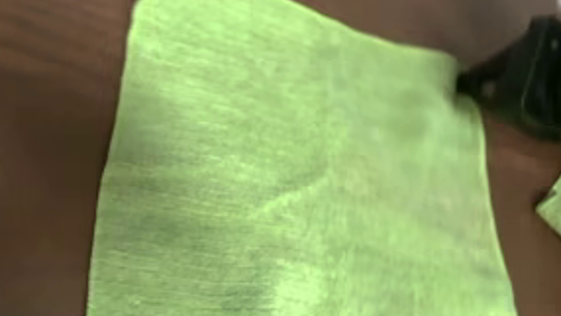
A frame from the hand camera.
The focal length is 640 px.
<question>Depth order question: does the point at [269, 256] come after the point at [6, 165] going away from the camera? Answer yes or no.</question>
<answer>Yes.</answer>
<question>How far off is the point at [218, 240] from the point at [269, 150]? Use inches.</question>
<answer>They're about 2.8 inches apart.</answer>
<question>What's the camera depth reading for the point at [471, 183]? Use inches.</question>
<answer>About 19.5 inches.</answer>
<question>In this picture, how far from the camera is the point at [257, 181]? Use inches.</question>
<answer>The depth is 15.4 inches.</answer>
